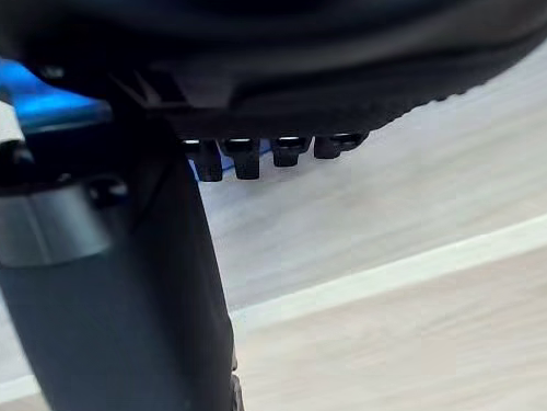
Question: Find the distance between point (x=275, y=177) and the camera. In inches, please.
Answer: about 6.9 in

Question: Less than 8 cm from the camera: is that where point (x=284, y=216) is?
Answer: no

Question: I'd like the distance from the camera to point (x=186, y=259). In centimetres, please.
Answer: about 6.0 cm

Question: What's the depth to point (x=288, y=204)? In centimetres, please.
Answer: about 15.6 cm

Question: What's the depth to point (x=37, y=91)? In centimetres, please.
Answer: about 4.6 cm

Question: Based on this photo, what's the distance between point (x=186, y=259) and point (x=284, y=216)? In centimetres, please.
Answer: about 9.4 cm

